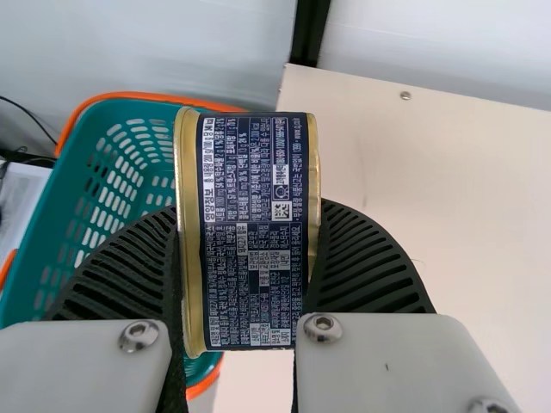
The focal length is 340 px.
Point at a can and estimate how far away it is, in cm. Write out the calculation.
Pixel: (247, 165)
Endpoints: (244, 112), (255, 348)
Apparent size = sqrt((255 - 244)^2 + (348 - 112)^2) = 236 px
Real size: about 8.2 cm
Depth = focal length * real size / apparent size = 340 * 8.2 / 236 = 11.8 cm
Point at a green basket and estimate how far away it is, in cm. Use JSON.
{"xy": [112, 176], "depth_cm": 54.0}
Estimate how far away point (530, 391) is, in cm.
35.9
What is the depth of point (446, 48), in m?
0.464
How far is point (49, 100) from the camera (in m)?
0.720
